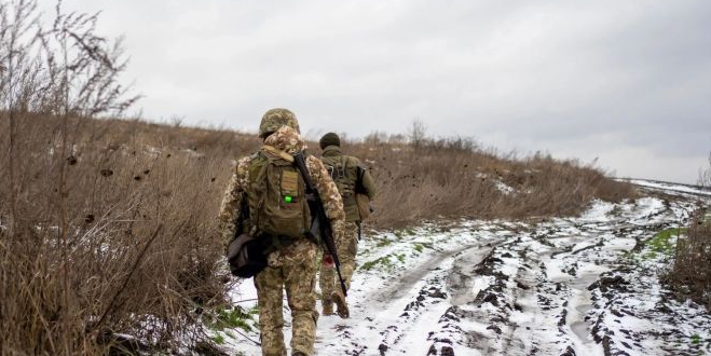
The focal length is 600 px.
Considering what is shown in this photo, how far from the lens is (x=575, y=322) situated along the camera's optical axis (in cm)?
632

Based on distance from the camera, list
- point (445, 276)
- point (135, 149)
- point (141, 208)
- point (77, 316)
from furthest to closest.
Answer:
1. point (445, 276)
2. point (135, 149)
3. point (141, 208)
4. point (77, 316)

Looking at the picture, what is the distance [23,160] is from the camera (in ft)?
10.3

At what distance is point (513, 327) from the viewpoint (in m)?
5.98

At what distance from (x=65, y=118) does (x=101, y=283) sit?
4.19 ft

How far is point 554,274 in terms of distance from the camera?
9005 millimetres

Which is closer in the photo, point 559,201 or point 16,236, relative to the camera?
point 16,236

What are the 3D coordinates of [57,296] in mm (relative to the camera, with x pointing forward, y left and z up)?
(3148, 1530, -608)

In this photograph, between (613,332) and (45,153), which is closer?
(45,153)

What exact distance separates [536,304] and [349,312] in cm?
226

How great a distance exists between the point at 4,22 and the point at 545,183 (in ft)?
64.2

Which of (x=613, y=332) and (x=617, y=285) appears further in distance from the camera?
(x=617, y=285)

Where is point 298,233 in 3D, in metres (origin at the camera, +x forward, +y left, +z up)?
(4.14, 0.39, -0.38)

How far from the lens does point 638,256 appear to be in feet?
34.4

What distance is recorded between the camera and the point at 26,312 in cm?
302

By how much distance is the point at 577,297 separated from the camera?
24.6 ft

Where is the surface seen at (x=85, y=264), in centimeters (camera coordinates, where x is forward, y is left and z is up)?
(373, 164, -53)

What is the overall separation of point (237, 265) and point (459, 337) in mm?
2301

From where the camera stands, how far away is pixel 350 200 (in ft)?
22.4

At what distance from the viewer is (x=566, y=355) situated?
5020mm

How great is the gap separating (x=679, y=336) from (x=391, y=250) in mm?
5156

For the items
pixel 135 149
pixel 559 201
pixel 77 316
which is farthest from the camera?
pixel 559 201

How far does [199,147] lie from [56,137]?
1405cm
